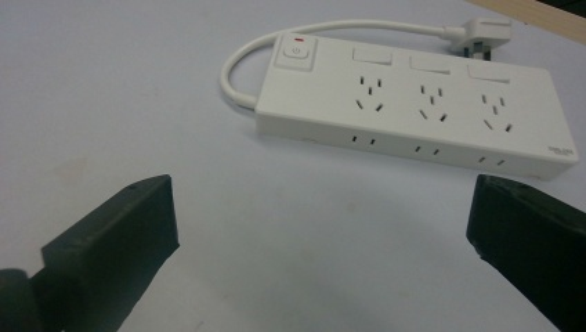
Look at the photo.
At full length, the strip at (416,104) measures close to 248 millimeters.
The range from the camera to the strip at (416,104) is 209 millimeters.
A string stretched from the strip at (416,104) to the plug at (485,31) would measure 99 millimeters.
